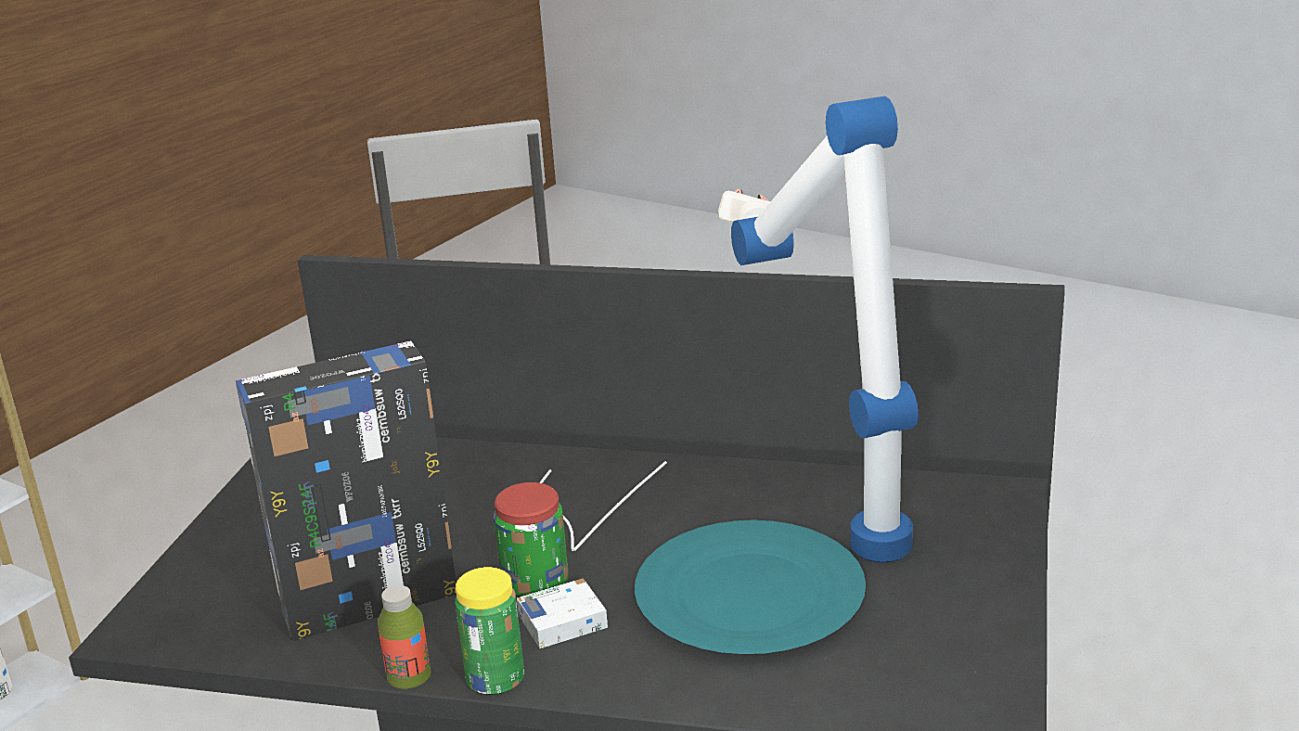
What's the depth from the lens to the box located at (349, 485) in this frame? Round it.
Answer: around 166 cm
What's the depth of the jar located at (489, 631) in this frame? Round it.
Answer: around 156 cm
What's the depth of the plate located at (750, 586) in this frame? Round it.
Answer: around 174 cm
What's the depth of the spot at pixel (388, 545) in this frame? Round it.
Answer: around 171 cm
